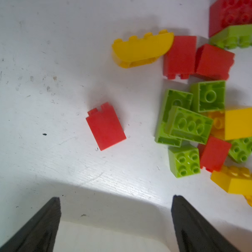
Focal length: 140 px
(1) Which way should I jog the tool to line it up with the lone red brick @ (x=105, y=126), left or right?
Solution: left
(2) Estimate how far from the lens the lone red brick @ (x=105, y=126) is. Answer in centimeters. No need to be exact. Spell it out.
Solution: fifteen centimetres
